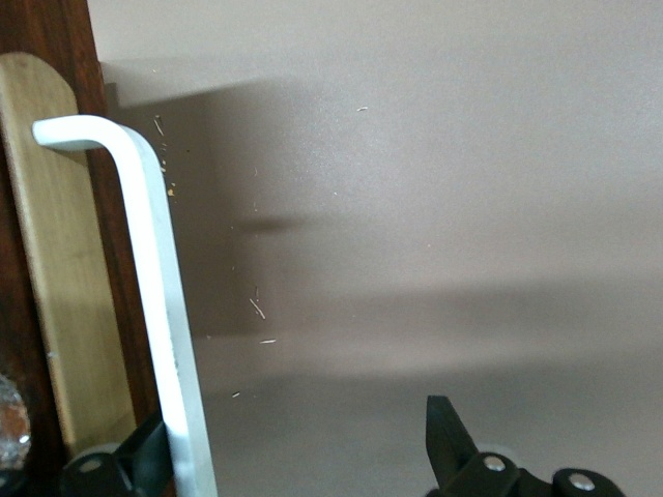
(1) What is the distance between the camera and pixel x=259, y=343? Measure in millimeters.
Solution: 281 mm
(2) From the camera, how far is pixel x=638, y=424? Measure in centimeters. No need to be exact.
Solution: 25 cm
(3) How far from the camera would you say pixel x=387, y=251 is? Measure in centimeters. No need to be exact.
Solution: 26 cm
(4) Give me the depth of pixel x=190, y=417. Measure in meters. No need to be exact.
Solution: 0.13 m
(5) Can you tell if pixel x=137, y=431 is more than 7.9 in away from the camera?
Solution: no
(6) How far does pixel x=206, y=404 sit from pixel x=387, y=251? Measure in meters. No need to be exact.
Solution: 0.17 m
